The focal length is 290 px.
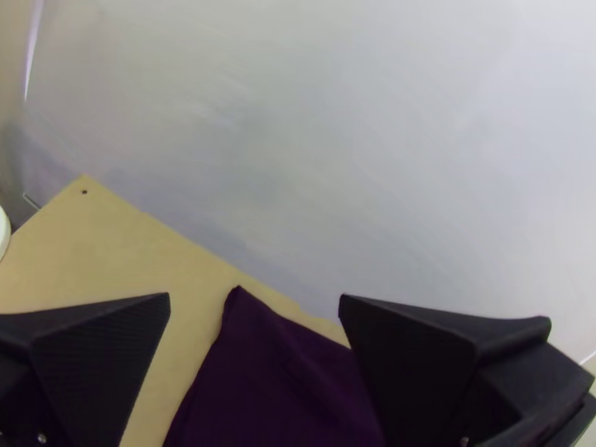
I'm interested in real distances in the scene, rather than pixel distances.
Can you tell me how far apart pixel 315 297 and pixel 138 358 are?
0.472 metres

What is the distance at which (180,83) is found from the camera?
1.120ft

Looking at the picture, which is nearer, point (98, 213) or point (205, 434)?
point (205, 434)

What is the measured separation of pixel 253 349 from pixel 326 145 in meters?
0.265

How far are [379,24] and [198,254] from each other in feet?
1.159

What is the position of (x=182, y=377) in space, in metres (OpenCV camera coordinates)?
(-0.102, 0.144, 0.222)

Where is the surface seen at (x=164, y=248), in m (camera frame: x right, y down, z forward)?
(-0.153, 0.029, 0.303)

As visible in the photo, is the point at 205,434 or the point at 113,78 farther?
the point at 113,78

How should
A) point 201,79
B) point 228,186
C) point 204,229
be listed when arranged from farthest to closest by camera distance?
point 204,229
point 228,186
point 201,79

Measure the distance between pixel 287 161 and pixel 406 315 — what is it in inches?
13.38

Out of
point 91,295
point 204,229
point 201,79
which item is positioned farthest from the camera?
point 204,229

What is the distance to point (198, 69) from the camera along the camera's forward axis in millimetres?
328

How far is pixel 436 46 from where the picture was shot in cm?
26.5

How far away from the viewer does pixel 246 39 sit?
29.9 centimetres

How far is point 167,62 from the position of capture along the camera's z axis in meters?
0.325

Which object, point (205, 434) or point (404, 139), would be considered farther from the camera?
point (404, 139)

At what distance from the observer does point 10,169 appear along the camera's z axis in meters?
0.492

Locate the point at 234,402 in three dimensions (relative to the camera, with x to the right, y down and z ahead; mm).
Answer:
(-55, 172, 230)

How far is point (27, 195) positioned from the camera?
1.759 ft

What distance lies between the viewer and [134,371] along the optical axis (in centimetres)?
6.9

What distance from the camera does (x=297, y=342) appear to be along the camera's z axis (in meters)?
0.307

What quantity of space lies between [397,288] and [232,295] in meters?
0.313

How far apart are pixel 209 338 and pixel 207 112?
0.295 meters
